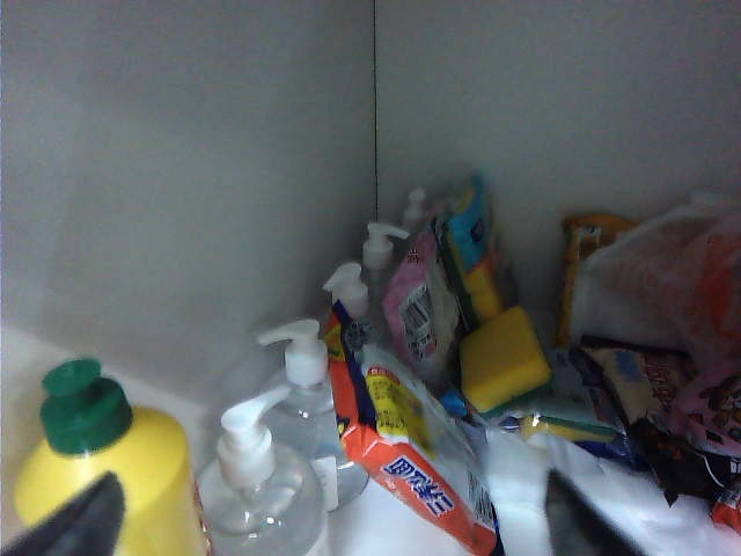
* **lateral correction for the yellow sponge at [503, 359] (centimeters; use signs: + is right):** 10.9
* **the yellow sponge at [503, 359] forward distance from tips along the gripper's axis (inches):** 11.2
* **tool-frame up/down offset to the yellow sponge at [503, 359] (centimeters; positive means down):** 21.1
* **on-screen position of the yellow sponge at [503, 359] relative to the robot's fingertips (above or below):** above
